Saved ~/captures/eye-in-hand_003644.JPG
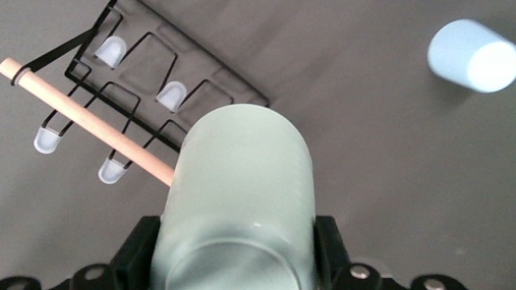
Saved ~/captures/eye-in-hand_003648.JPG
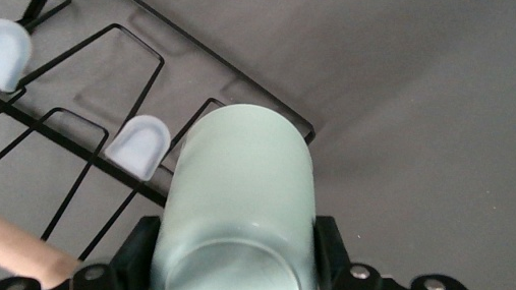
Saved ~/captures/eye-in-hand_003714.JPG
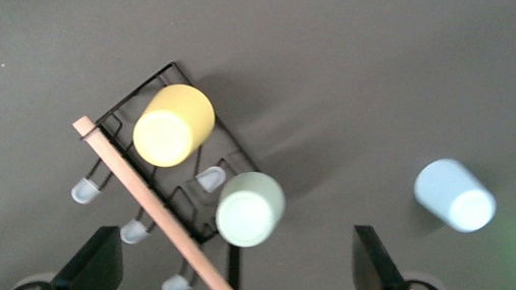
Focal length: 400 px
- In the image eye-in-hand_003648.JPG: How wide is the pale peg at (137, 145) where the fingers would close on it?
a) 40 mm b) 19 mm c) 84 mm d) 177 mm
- b
